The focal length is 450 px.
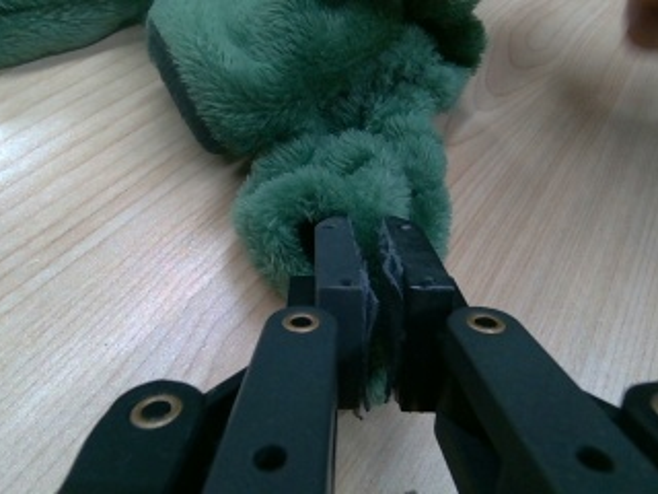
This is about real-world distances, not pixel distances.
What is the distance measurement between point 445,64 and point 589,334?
9.6cm

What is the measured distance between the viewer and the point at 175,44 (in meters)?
0.11

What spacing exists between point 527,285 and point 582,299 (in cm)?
2.0

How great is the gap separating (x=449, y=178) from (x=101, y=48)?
12.7 cm

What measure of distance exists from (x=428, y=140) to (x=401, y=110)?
16 millimetres

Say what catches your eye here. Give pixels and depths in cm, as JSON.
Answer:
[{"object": "cloth", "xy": [348, 194], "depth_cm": 10.3}]

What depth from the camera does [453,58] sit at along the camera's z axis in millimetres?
150

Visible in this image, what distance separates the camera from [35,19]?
0.449 ft

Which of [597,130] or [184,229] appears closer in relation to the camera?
[184,229]

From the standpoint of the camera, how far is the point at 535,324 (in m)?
0.13

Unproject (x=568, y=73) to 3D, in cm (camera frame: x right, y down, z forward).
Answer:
(11.6, -8.4, 21.6)

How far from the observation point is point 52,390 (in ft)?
0.30

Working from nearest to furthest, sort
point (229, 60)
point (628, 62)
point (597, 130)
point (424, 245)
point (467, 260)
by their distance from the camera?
point (424, 245), point (229, 60), point (467, 260), point (597, 130), point (628, 62)

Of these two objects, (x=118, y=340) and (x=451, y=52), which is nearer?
(x=118, y=340)

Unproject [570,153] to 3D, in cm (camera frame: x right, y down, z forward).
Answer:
(9.8, -3.8, 18.2)

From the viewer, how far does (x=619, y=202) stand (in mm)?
172

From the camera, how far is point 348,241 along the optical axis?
0.294 ft

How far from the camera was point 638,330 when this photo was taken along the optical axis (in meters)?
0.14
